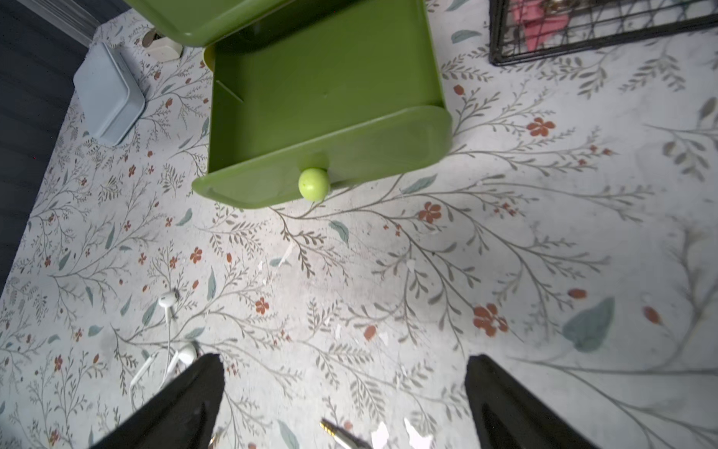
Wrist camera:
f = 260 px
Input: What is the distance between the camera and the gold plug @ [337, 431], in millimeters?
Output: 184 mm
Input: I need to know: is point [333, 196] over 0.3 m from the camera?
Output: no
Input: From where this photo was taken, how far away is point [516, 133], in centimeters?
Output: 18.9 cm
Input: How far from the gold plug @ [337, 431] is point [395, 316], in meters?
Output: 0.086 m
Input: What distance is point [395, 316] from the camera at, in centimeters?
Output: 18.9 cm
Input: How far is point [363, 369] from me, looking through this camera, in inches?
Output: 7.4 in
